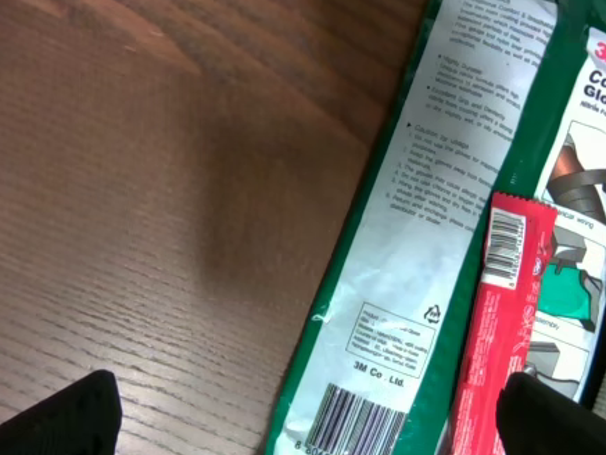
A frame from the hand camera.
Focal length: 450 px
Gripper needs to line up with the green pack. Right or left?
right

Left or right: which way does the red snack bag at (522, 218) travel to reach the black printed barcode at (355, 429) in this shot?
left

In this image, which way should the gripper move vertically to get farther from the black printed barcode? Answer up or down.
up

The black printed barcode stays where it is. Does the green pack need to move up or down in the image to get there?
down

